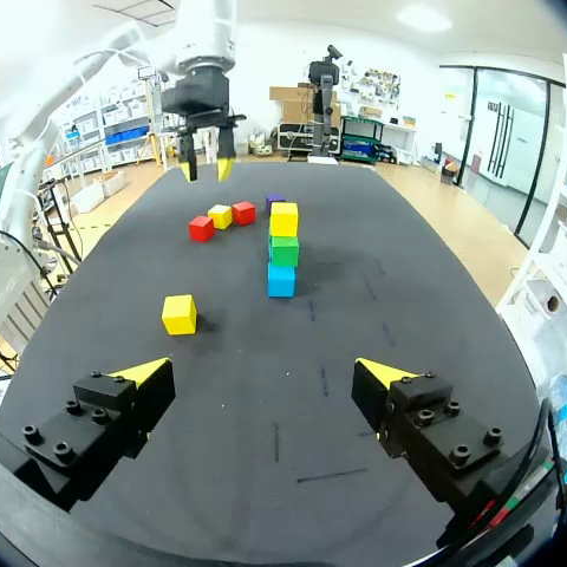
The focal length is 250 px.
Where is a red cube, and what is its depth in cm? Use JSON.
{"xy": [202, 225], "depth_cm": 37.3}
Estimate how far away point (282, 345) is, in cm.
24.6
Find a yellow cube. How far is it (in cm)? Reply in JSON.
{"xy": [178, 310], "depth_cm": 24.0}
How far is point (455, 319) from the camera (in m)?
0.262
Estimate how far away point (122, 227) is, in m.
0.441
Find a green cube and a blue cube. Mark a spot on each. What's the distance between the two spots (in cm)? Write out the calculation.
Green cube: pixel (284, 247), depth ≈ 27.6 cm
Blue cube: pixel (281, 278), depth ≈ 28.2 cm
Difference across the image ≈ 3.4 cm
Depth difference = 28.2 - 27.6 = 0.6 cm
Straight-line distance = sqrt(difference across the image^2 + depth difference^2) = sqrt(3.4^2 + 0.6^2) = 3.5 cm
